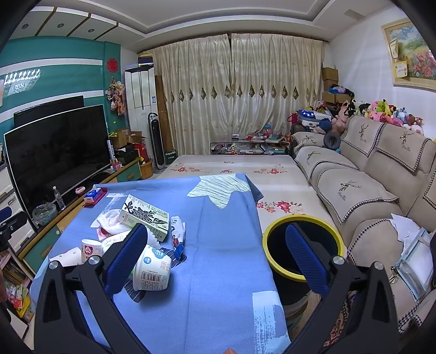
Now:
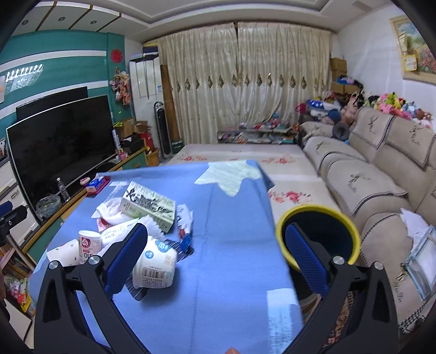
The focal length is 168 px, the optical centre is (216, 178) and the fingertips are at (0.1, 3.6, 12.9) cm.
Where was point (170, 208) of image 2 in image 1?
[164, 219]
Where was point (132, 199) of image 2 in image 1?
[130, 211]
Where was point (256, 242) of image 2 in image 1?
[243, 250]
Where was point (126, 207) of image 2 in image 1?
[124, 218]
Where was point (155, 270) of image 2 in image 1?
[152, 273]
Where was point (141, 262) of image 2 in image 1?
[140, 267]
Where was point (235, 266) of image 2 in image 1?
[224, 271]
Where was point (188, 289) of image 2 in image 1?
[182, 292]
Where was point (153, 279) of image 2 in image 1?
[150, 281]
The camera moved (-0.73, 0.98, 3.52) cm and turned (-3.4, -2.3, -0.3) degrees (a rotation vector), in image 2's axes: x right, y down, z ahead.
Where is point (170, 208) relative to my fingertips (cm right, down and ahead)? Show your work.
Match in image 1: (164, 219)
Lens distortion: small
Corrected for the turn = (164, 219) rotated by (3.4, 2.3, 0.3) degrees = (172, 208)
Parallax in x = 172 − 170 = 2 px, too small to triangulate
Estimated depth ≈ 36.5 cm
Right of the camera ≈ -10.3 cm
Down from the camera ≈ 6.7 cm
From the fingertips = (right, down, depth) − fingertips = (-10.3, 6.7, 36.5) − (0.1, 3.6, 12.9) = (-10.4, 3.1, 23.6) cm
Between the fingers? no
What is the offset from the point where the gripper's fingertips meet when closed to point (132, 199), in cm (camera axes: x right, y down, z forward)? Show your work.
Match in image 1: (130, 211)
Lens distortion: too large to triangulate
Estimated depth ≈ 30.7 cm
Right of the camera ≈ -16.9 cm
Down from the camera ≈ 4.3 cm
From the fingertips = (right, down, depth) − fingertips = (-16.9, 4.3, 30.7) − (0.1, 3.6, 12.9) = (-17.0, 0.7, 17.8) cm
Between the fingers? no
